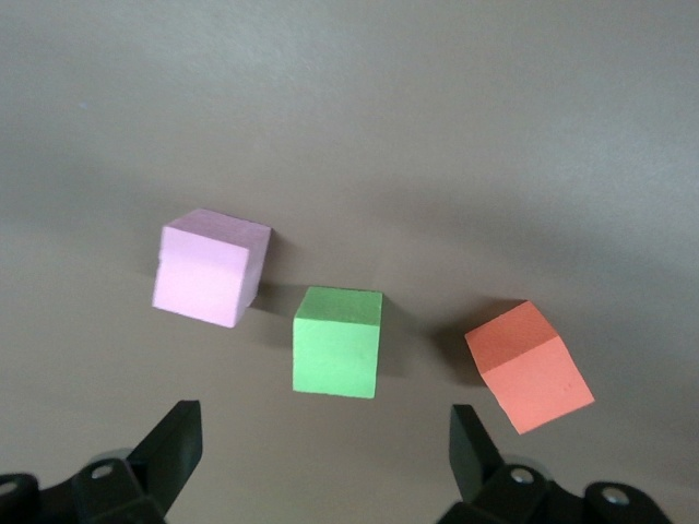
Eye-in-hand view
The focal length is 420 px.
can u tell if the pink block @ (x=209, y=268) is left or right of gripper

Compared with the jaws, the pink block @ (x=209, y=268) is off to the left.

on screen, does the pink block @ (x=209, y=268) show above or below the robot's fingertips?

The pink block @ (x=209, y=268) appears above the robot's fingertips in the image.

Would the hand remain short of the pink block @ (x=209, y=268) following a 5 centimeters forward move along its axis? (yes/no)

yes

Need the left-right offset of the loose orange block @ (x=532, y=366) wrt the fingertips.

The left-right offset of the loose orange block @ (x=532, y=366) with respect to the end effector is 13.6 centimeters right.

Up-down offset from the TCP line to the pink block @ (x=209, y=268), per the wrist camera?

From the hand camera's perspective, the pink block @ (x=209, y=268) is offset from the gripper centerline by 5.0 centimeters up.

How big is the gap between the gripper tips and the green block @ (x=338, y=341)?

The gap between the jaw tips and the green block @ (x=338, y=341) is about 13.5 centimeters.

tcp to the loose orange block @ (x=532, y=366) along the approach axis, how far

The along-axis distance from the fingertips to the loose orange block @ (x=532, y=366) works out to 13.1 centimeters.

